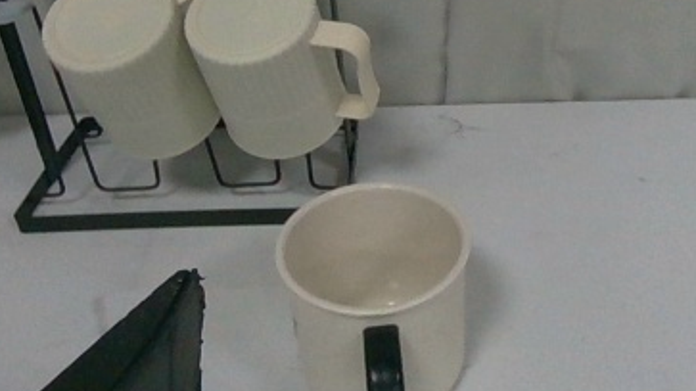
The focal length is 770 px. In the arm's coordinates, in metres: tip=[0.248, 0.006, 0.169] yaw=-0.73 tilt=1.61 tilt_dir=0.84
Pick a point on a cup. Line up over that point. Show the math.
Cup: at (371, 257)
Going straight down, the gripper lands: below the image
Offset right in the image ~ -0.043 m
Offset up in the image ~ 0.266 m
Image right, in the arm's axes = (cos(yaw), sin(yaw)) = (cos(-0.73), sin(-0.73)) = (0.745, -0.667)
Image up, in the arm's axes = (-sin(yaw), cos(yaw)) = (0.667, 0.745)
Move = offset right * image right + offset up * image up = -0.043 * (0.745, -0.667) + 0.266 * (0.667, 0.745) = (0.145, 0.227) m
Target = tip + move = (0.248, 0.006) + (0.145, 0.227) = (0.393, 0.233) m
Distance to move = sqrt(0.145**2 + 0.227**2) = 0.269 m
Lined up to begin with (within 0.02 m)? 0.269 >= 0.02, so no
